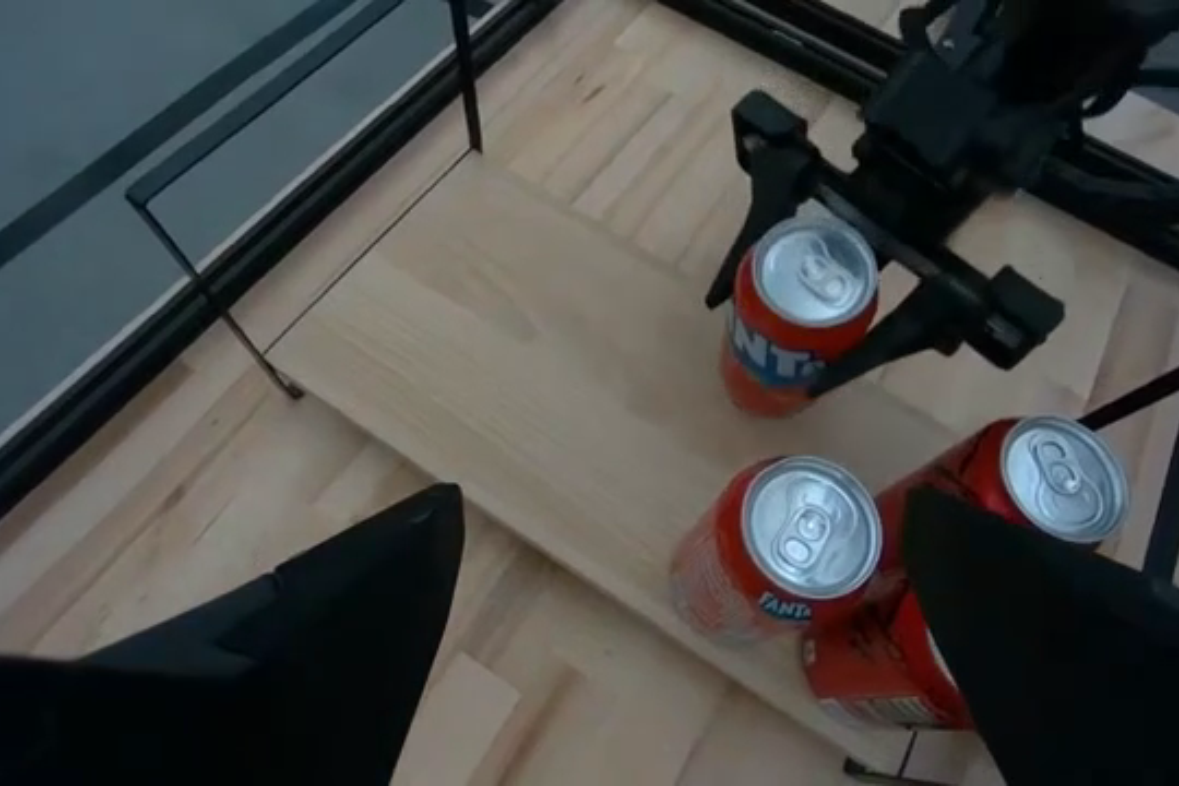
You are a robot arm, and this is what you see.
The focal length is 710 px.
longest extent of the canned beverage at (806, 274):
0.10 meters
straight-line distance the canned beverage at (806, 274) to the red cola can at (1035, 470):
0.12 meters
object width the canned beverage at (806, 274):
0.06 meters
depth of the canned beverage at (806, 274):
0.31 meters
